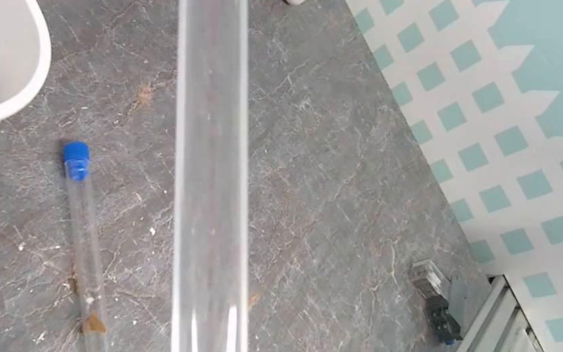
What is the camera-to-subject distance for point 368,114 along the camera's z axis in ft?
1.955

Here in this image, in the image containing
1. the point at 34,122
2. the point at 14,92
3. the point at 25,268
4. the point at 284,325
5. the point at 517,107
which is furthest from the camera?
the point at 517,107

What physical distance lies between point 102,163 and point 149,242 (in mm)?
59

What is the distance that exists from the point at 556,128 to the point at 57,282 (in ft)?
1.989

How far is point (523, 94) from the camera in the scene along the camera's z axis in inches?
24.98

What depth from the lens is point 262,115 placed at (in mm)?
438

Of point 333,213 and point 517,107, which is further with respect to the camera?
point 517,107

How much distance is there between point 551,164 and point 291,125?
0.365m

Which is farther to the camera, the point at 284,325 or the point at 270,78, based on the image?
the point at 270,78

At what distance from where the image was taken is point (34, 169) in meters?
0.250

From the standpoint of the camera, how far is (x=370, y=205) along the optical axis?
1.692 feet

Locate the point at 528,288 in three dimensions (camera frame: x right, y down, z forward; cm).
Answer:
(32.5, 14.4, 68.3)

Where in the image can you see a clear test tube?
(210, 140)

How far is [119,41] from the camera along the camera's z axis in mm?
339

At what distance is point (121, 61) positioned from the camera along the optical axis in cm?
33.3

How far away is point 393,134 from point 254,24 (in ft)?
0.790

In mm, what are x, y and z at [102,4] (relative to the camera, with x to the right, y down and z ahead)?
(-143, -127, 340)

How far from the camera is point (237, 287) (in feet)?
0.246
